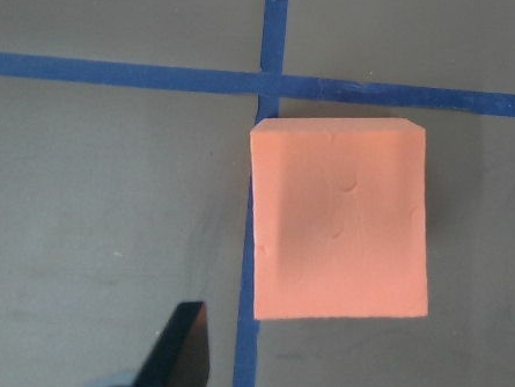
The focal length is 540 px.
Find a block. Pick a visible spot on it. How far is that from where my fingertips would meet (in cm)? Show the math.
Where the fingertips would meet: at (367, 311), depth ≈ 16.0 cm
Block: at (339, 182), depth ≈ 17.5 cm
Ahead = object depth - fingertip depth = 17.5 - 16.0 = 1.5 cm
Right of the fingertips ≈ -0.8 cm
Down from the fingertips ≈ -3.7 cm
Straight-line distance = √(ahead² + right² + down²) = √(1.5² + (-0.8)² + (-3.7)²) = 4.1 cm
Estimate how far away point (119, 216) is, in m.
0.233
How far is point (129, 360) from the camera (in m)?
0.235
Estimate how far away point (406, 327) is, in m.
0.236
